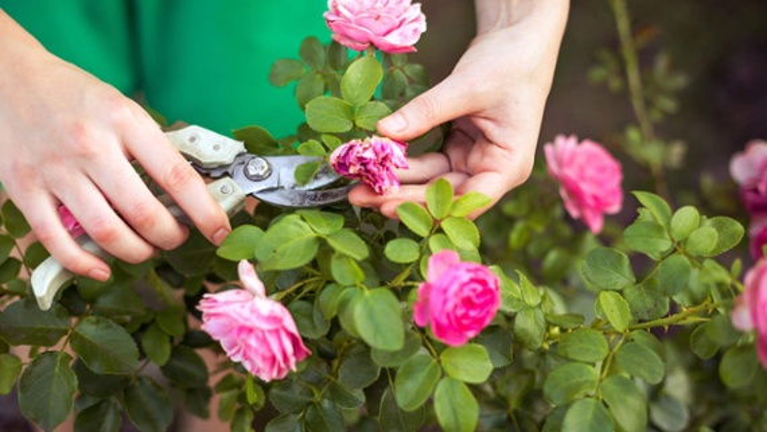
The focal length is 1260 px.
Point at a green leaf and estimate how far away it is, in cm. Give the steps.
Pixel: (105, 346)
Edges: (74, 327), (137, 366)
Apparent size = √((137 − 74)² + (366 − 327)²) = 74 px
Actual size ≈ 4.7 cm
Depth = focal length × actual size ÷ apparent size = 1260 × 4.7 ÷ 74 = 80.0 cm
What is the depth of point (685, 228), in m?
0.77
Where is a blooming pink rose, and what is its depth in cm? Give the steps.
Pixel: (253, 327)
Edges: (221, 292), (291, 369)
Apparent size = √((291 − 221)² + (369 − 292)²) = 104 px
Actual size ≈ 5.7 cm
Depth = focal length × actual size ÷ apparent size = 1260 × 5.7 ÷ 104 = 69.1 cm
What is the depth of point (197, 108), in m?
1.03
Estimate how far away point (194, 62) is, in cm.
101.7
